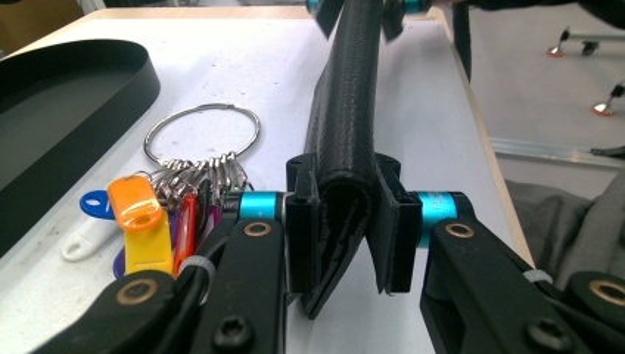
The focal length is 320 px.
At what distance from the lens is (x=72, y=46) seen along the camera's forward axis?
326 millimetres

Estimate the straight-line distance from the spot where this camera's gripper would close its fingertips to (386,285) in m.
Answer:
0.04

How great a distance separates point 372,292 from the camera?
0.15 meters

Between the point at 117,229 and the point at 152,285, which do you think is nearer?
the point at 152,285

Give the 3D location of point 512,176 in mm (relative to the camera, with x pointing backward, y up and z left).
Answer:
(-1039, 2, -652)

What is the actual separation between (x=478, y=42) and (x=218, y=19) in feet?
5.75

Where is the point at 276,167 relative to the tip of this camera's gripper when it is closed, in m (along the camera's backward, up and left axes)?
(-0.105, 0.014, 0.034)

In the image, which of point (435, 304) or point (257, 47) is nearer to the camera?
point (435, 304)

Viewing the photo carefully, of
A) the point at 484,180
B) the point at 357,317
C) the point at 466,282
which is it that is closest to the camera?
the point at 466,282

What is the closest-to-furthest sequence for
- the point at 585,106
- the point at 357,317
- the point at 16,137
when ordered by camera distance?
the point at 357,317 → the point at 16,137 → the point at 585,106

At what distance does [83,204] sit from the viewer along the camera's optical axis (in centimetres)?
16.4

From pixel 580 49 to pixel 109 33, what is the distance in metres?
2.06

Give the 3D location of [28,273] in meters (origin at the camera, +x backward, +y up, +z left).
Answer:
(-0.170, -0.052, 0.152)

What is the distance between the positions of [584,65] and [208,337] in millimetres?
2014

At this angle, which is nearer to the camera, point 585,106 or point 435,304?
point 435,304

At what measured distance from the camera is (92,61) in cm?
33.6

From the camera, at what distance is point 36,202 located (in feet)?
0.63

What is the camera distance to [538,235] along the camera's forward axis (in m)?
0.26

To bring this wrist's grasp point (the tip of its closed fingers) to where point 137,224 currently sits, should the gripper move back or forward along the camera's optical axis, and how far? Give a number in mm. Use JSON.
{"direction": "forward", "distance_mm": 47}

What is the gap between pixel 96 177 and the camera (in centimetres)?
22.1

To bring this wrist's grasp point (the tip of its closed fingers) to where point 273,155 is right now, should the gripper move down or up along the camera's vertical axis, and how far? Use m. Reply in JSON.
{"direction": "up", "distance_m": 0.023}

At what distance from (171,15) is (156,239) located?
44.3 centimetres

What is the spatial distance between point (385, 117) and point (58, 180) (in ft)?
0.76

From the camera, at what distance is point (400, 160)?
0.715 feet

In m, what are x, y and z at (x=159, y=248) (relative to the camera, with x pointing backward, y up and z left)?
(-0.159, -0.036, 0.076)

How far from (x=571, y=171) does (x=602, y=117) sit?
386 mm

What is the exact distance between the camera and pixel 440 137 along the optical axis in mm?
232
